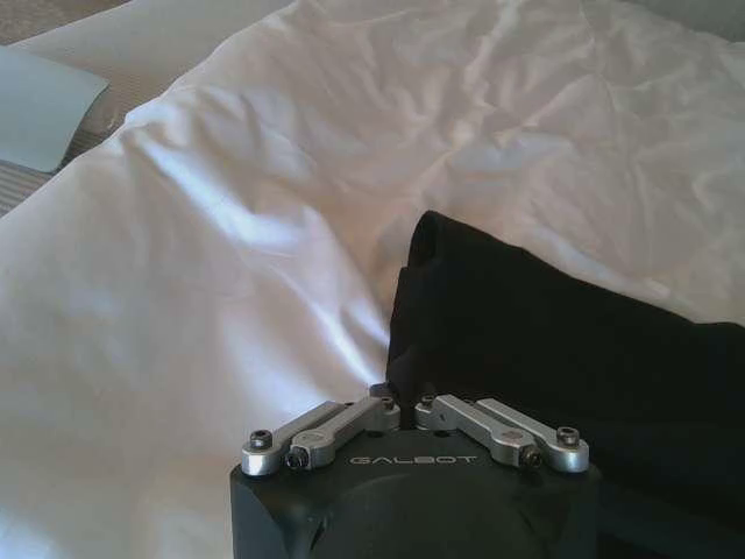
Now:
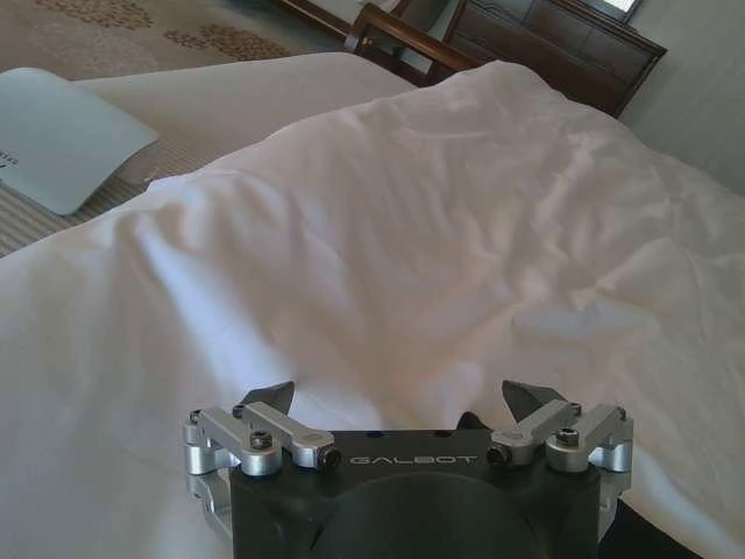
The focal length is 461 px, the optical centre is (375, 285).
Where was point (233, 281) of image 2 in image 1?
[218, 165]
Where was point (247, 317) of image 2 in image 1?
[236, 188]
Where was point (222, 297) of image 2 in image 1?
[214, 177]
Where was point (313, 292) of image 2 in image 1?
[281, 167]
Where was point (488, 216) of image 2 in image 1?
[418, 86]
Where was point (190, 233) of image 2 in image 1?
[175, 136]
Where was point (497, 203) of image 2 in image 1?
[426, 73]
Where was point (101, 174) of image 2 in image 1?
[70, 127]
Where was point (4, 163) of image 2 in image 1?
out of view
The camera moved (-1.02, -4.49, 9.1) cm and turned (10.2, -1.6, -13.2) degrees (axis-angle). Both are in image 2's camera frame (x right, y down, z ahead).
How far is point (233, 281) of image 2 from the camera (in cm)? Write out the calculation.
In image 1: (218, 165)
Lens distortion: small
With the camera's turn undone = (218, 165) rotated by (-10.2, 1.6, 13.2) degrees = (258, 220)
Disparity in y = 220 − 281 = -61 px
Pixels from centre = 220 − 285 = -65 px
Depth = (focal length × move down − pixels from centre × move ahead) ÷ disparity = (461 × (-4.49) − (-65) × 9.1) ÷ (-61) = (-2069.89 − (-591.5)) ÷ (-61) = -1478.39 ÷ (-61) = 24.2 cm
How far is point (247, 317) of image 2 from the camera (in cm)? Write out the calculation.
In image 1: (236, 188)
Lens distortion: small
With the camera's turn undone = (236, 188) rotated by (-10.2, 1.6, 13.2) degrees = (269, 245)
Disparity in y = 245 − 317 = -72 px
Pixels from centre = 245 − 285 = -40 px
Depth = (focal length × move down − pixels from centre × move ahead) ÷ disparity = (461 × (-4.49) − (-40) × 9.1) ÷ (-72) = (-2069.89 − (-364)) ÷ (-72) = -1705.89 ÷ (-72) = 23.7 cm
